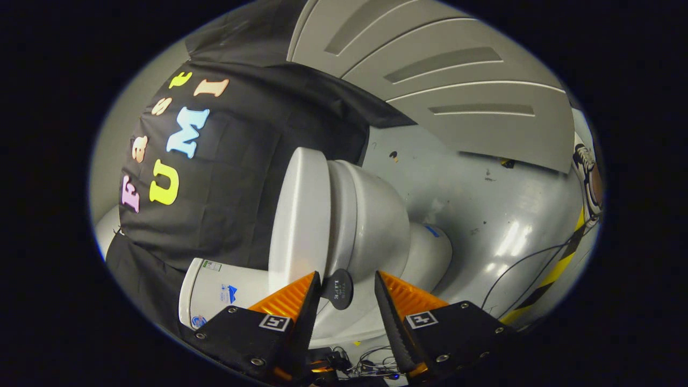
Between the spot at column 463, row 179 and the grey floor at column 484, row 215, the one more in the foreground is the grey floor at column 484, row 215.
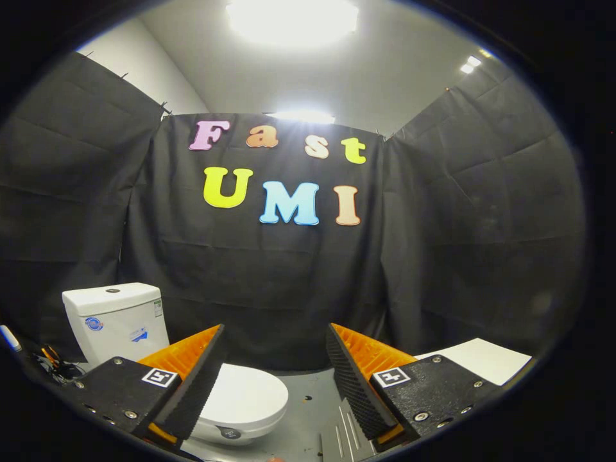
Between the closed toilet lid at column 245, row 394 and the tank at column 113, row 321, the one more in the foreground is the tank.
